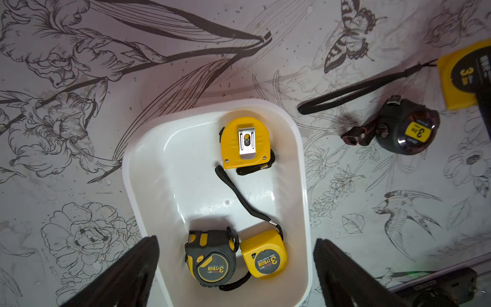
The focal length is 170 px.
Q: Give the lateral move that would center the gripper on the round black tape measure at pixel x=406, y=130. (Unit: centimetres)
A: Close to 20.1 centimetres to the right.
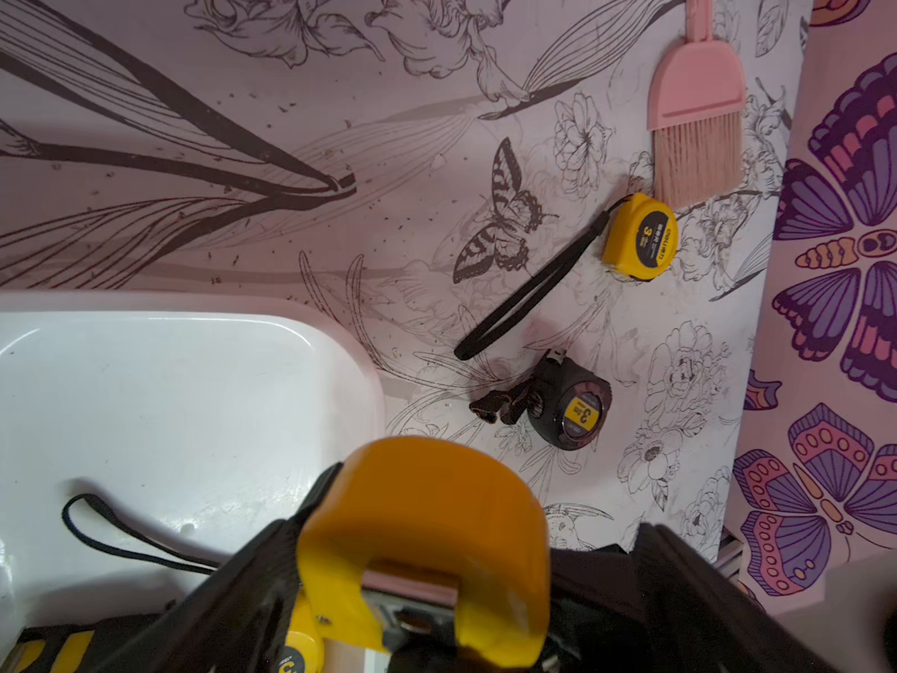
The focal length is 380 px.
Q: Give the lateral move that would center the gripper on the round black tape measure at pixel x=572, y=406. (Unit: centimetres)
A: Close to 6.8 centimetres to the right.
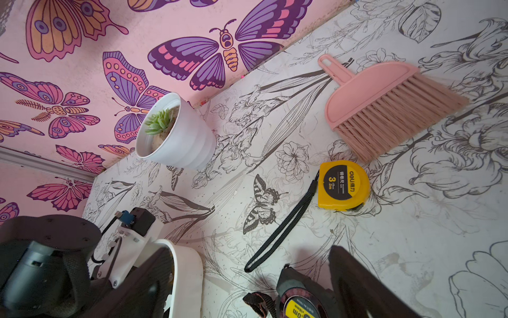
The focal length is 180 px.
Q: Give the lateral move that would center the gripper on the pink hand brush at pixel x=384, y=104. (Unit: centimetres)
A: Close to 17.2 centimetres to the right.
